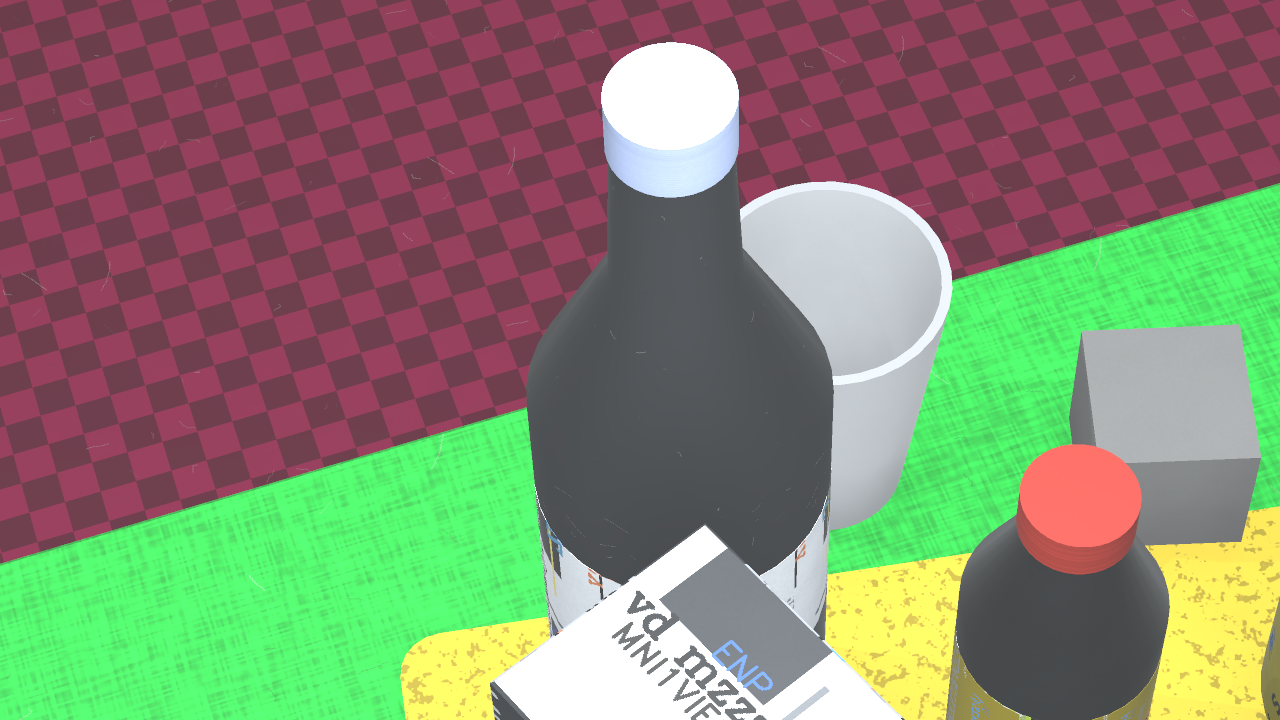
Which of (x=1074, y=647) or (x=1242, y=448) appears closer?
(x=1074, y=647)

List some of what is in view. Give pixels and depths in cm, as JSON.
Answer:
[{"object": "cube", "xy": [1173, 425], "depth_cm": 96.6}]

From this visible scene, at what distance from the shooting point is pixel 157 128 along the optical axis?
219.6cm

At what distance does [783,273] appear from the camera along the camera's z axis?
98.5cm

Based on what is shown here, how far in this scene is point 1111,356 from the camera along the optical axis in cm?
98.0

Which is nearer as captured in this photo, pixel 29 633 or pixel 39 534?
pixel 29 633

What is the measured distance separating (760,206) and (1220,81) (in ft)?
4.238

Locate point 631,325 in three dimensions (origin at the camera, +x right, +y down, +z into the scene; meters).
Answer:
(-0.002, -0.008, 0.765)

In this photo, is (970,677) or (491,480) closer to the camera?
(970,677)

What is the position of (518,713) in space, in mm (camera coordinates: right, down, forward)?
(-27, 78, 728)

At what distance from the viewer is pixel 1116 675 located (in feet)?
2.752

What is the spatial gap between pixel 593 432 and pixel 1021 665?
0.443ft

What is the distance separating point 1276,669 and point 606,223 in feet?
4.047

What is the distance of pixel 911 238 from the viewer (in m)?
0.958

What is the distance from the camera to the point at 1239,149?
2160mm

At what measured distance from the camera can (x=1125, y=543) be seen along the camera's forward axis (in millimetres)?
811

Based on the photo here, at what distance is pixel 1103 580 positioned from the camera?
821 millimetres

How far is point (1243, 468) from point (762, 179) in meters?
1.208
